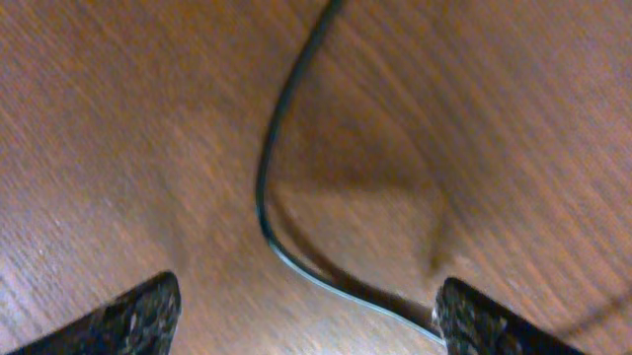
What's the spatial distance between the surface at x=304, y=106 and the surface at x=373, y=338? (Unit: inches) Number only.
3.2
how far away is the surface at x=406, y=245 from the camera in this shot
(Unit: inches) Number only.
4.2
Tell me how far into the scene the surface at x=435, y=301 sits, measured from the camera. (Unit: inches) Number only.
4.2
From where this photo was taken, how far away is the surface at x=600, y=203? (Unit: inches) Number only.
4.1
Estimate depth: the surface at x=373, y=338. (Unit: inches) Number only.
4.3
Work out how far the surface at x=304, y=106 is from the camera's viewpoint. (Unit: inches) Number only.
4.0
